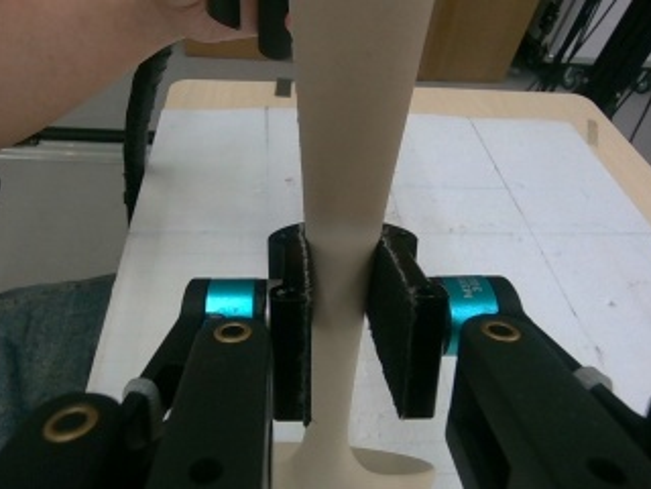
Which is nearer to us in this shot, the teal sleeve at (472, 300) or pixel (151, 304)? The teal sleeve at (472, 300).
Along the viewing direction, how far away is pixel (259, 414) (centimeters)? Approximately 5.2 centimeters.
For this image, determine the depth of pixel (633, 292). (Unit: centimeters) Approximately 40.7 centimeters.
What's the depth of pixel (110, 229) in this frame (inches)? Approximately 46.4 inches.
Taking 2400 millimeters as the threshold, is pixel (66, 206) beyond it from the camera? No.
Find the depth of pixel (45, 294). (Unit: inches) Approximately 16.0 inches.
